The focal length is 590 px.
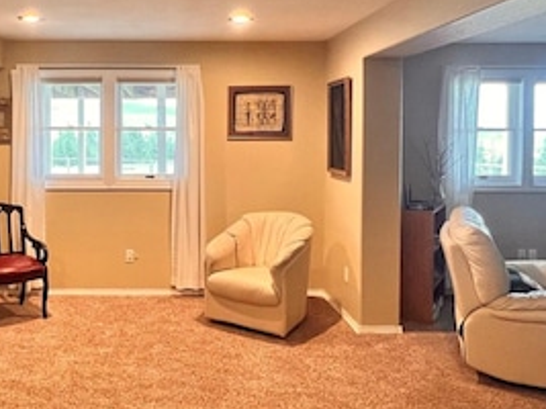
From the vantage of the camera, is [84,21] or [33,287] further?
[33,287]

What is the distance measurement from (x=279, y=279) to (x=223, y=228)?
1.31 metres

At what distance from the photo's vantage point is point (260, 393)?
11.8 feet

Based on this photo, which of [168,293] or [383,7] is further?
[168,293]

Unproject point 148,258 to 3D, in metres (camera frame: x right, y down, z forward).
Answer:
(-1.22, 0.51, 5.53)

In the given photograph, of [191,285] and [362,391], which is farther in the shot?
[191,285]

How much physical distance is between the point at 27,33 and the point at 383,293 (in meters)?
3.64

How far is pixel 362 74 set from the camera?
4.54 metres

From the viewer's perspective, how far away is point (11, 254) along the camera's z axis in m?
4.91

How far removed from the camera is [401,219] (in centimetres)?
494

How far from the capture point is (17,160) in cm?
516

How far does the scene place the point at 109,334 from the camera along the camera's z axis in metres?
4.41

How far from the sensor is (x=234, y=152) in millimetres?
5558

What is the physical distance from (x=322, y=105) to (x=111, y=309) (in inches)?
105

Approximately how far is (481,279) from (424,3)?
173cm

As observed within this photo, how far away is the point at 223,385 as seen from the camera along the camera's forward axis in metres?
3.67

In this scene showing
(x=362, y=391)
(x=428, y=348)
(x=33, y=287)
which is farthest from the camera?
(x=33, y=287)

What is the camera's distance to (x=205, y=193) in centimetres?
553

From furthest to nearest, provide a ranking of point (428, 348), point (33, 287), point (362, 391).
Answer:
point (33, 287)
point (428, 348)
point (362, 391)

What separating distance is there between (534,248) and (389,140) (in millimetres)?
2358

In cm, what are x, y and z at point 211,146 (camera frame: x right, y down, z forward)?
(-61, -57, 552)

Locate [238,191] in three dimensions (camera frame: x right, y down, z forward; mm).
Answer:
(-365, -141, 5603)

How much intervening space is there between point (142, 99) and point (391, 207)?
2476 millimetres
